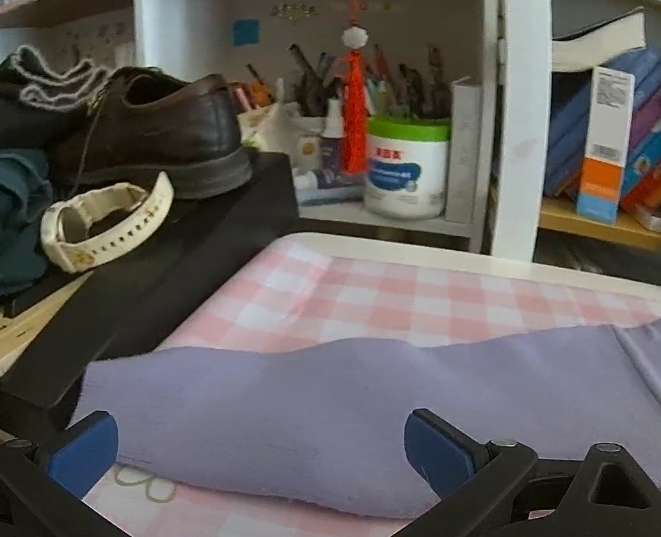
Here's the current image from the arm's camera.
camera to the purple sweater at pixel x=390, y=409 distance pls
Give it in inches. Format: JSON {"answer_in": 8.4}
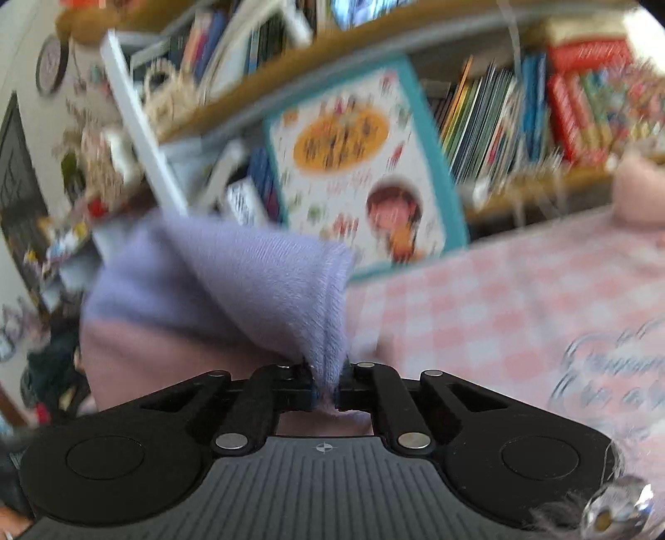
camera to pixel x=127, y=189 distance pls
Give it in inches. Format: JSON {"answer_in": 21.5}
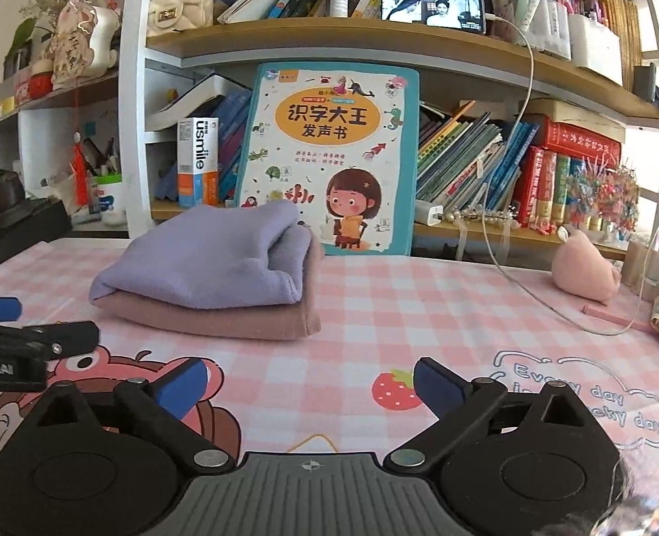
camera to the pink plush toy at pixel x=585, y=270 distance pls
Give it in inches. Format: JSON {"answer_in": 13.3}
